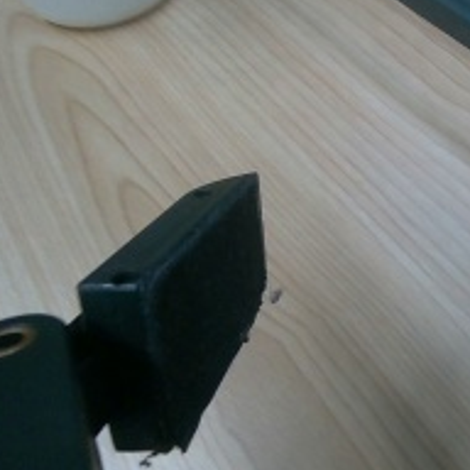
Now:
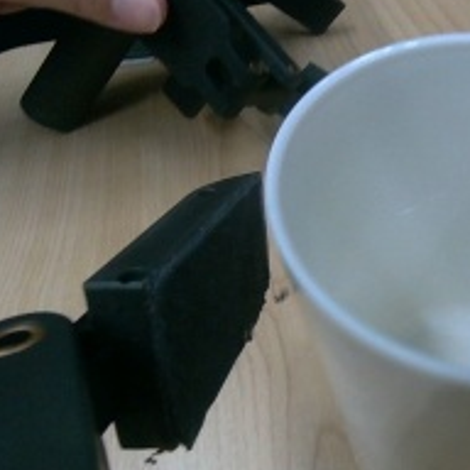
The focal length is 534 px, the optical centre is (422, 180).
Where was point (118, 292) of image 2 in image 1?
on the gripper
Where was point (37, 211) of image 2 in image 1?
out of view
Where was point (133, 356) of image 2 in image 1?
on the gripper
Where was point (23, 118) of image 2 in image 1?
out of view
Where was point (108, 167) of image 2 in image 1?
out of view
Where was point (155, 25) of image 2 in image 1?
out of view
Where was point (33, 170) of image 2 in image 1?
out of view
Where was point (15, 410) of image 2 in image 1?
on the gripper
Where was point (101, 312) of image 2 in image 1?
on the gripper
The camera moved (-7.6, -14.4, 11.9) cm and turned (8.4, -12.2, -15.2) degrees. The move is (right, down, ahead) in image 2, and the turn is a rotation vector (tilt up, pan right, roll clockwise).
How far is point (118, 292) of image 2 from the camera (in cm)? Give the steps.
Match in image 1: it moves with the camera, so can't triangulate
Depth ≈ 6.1 cm
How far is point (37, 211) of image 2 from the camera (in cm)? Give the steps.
Match in image 1: out of view, so can't triangulate
Depth ≈ 20.8 cm
